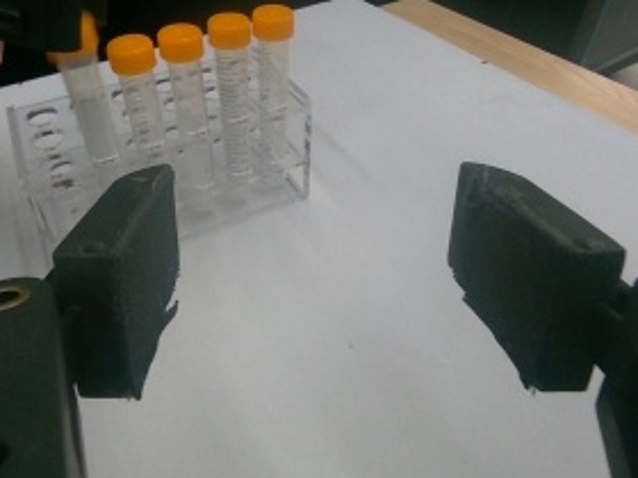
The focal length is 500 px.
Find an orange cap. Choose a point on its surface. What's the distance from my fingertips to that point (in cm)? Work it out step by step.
Where the fingertips would meet: at (318, 233), depth ≈ 11.2 cm
Orange cap: at (131, 51), depth ≈ 21.7 cm
Ahead = object depth - fingertip depth = 21.7 - 11.2 = 10.5 cm
Right of the fingertips ≈ -7.4 cm
Down from the fingertips ≈ -7.4 cm
Total distance = sqrt(ahead^2 + right^2 + down^2) = sqrt(10.5^2 + (-7.4)^2 + (-7.4)^2) = 14.8 cm
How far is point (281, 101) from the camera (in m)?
0.277
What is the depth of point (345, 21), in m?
0.522
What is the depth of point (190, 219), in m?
0.296
